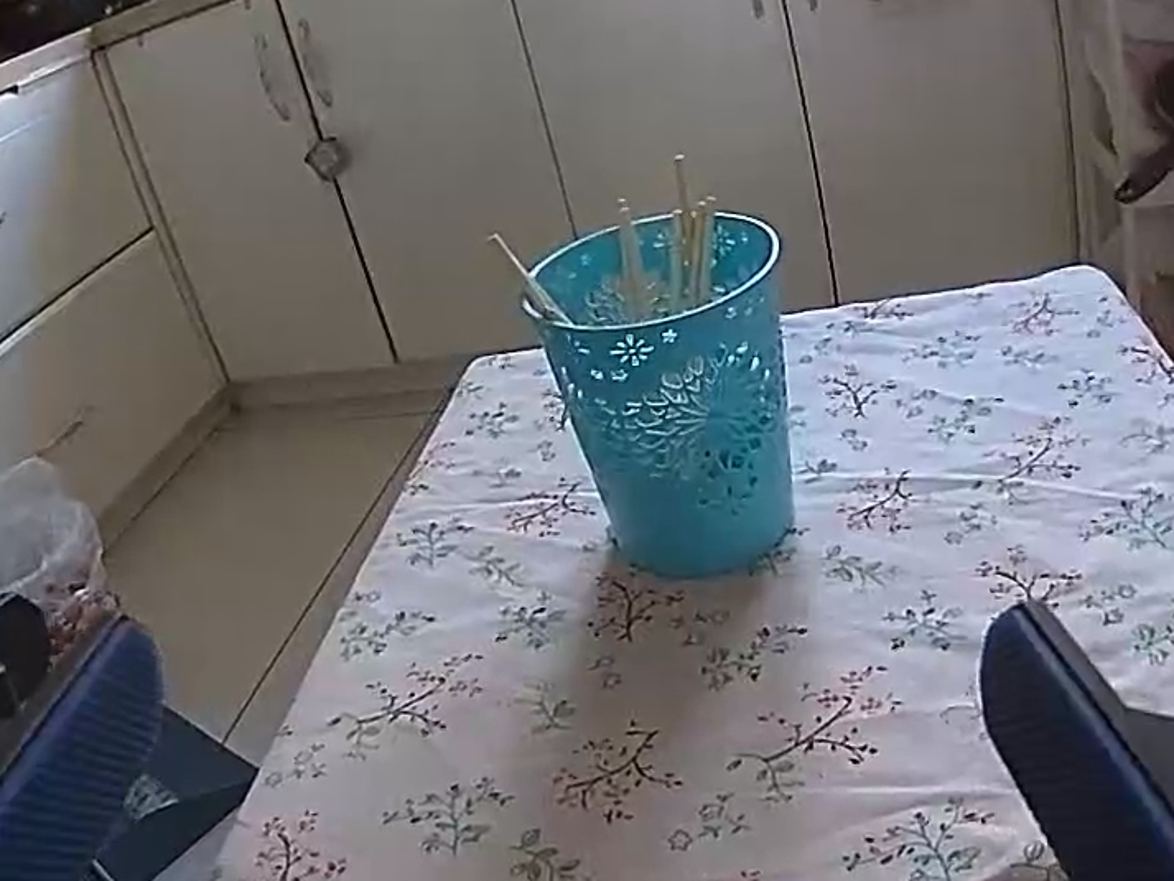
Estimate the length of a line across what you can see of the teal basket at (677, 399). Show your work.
Real size ~ 10.5 cm
Opposite edges: (566, 403), (783, 392)
Size in the image = sqrt((783 - 566)**2 + (403 - 392)**2) = 217 px
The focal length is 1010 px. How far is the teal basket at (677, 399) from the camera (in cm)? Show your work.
Depth = focal length * real size / size in the image = 1010 * 10.5 / 217 = 48.9 cm
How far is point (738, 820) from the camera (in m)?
0.37
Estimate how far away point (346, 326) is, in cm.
169.7
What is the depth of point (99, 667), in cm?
9.7
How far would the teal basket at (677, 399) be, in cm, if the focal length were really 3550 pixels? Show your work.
Depth = focal length * real size / size in the image = 3550 * 10.5 / 217 = 171.8 cm
